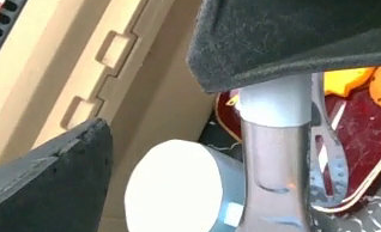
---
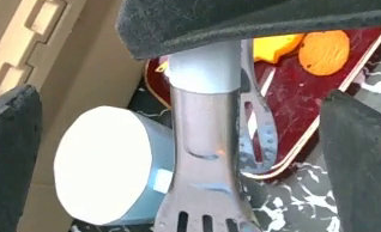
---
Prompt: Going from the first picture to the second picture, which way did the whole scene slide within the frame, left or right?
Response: Left

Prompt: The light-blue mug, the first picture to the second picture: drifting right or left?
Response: Left

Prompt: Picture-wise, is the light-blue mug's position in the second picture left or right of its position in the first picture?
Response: Left

